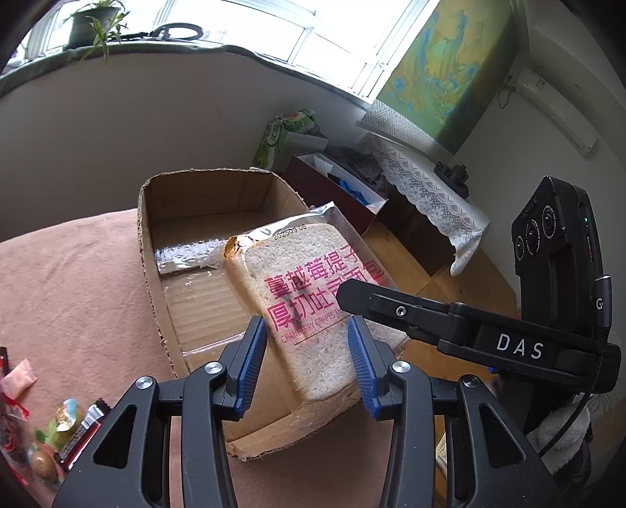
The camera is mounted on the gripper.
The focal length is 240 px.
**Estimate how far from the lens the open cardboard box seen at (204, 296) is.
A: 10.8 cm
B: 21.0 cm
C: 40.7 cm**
B

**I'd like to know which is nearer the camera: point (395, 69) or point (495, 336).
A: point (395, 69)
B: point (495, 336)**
B

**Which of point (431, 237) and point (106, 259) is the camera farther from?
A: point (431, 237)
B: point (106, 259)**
A

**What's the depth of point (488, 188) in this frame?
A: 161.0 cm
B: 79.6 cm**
A

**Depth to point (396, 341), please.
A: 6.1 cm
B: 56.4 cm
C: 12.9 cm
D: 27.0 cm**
C

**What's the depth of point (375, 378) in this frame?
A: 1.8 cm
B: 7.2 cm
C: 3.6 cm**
B

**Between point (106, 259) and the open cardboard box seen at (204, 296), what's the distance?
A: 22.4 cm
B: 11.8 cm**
B

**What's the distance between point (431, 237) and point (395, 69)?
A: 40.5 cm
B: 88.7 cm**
B

